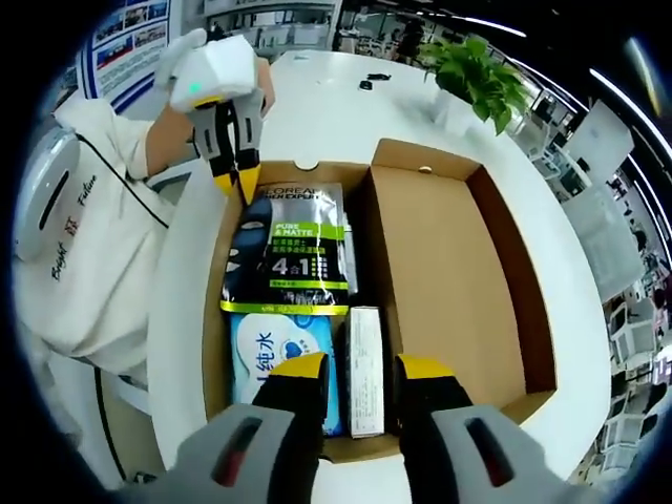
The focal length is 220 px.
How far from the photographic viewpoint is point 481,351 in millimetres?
167

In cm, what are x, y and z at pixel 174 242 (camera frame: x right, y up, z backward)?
(-26.4, 2.0, -24.7)

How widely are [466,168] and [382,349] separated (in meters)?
0.26

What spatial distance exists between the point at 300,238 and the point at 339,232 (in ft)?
0.14

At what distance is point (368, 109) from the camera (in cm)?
53.1

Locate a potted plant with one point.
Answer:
(483, 75)

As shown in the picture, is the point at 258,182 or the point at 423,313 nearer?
the point at 423,313

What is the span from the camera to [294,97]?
1.682 feet

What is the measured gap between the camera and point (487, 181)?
0.814ft

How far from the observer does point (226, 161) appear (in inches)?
7.47

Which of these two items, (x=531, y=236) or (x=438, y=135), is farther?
(x=438, y=135)

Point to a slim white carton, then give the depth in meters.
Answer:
(365, 368), 0.166 meters

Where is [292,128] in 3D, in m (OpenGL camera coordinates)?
(-0.136, 0.282, -0.419)

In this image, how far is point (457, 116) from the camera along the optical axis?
20.39 inches

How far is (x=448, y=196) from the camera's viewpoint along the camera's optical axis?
256 mm

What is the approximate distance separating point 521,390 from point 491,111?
648 millimetres

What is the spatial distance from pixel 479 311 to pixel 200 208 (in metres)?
0.40

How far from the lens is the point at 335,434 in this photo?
0.14 meters

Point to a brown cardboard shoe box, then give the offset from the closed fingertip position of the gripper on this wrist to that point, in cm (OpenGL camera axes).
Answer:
(214, 305), offset (-13.0, 1.3, -3.0)

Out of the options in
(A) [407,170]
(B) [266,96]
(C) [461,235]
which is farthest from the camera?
(A) [407,170]

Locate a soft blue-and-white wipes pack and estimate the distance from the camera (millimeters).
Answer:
(261,338), 164 millimeters
